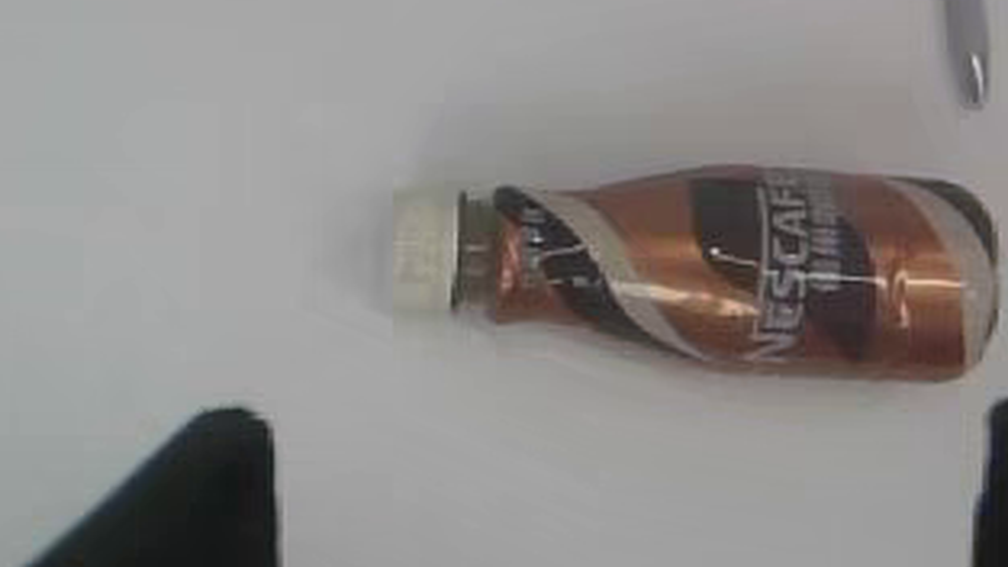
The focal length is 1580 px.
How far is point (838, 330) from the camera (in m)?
0.419
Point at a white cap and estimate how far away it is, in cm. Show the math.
Pixel: (423, 211)
Edges: (428, 188), (428, 310)
Span in the image = 310 - 188 = 122 px
True span ≈ 3.2 cm
Distance from the camera = focal length · true span / span in the image = 1580 · 3.2 / 122 = 41.4 cm
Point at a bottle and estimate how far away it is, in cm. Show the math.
Pixel: (722, 265)
Edges: (397, 243), (995, 285)
Span in the image = √((995 - 397)² + (285 - 243)²) = 599 px
True span ≈ 16.0 cm
Distance from the camera = focal length · true span / span in the image = 1580 · 16.0 / 599 = 42.2 cm
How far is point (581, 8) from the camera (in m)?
0.475
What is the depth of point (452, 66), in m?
0.463
